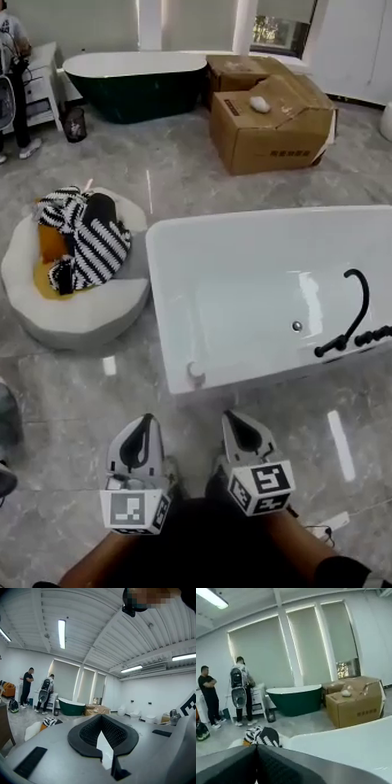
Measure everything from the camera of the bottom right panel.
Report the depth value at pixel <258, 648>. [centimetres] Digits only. 315.7
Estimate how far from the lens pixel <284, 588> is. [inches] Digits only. 92.2
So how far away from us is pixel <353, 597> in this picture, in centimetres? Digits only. 287.7
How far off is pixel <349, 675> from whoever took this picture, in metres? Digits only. 3.411
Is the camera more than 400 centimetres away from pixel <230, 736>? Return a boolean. False
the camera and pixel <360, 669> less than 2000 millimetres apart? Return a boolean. False
